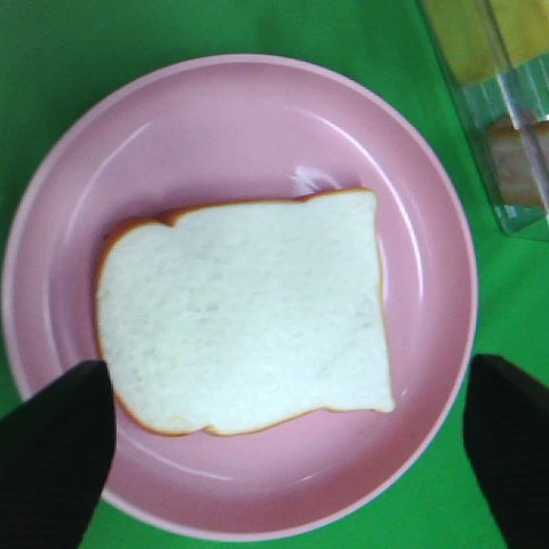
* **fingertip distance (the round pink plate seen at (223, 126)):** 6.3 in
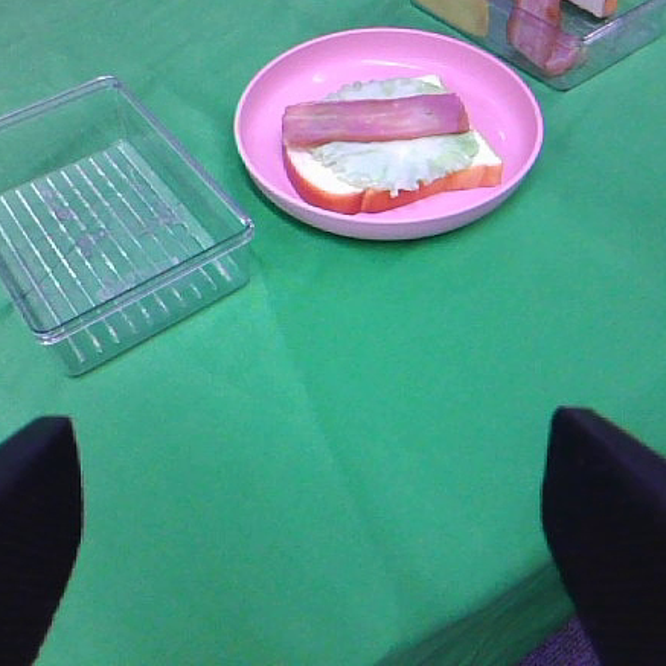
* **fingertip distance (the bread slice seen at (317, 182)):** 14.9 in
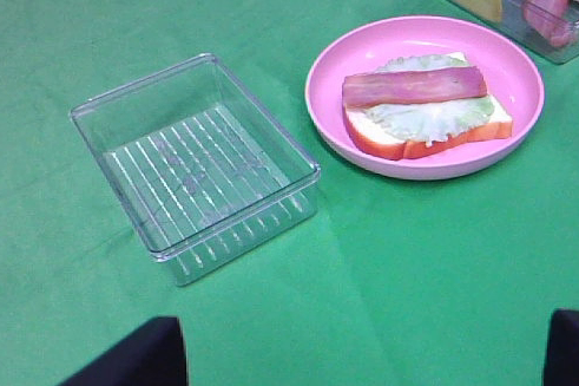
* **fingertip distance (the bacon strip seen at (434, 85)):** 16.5 in
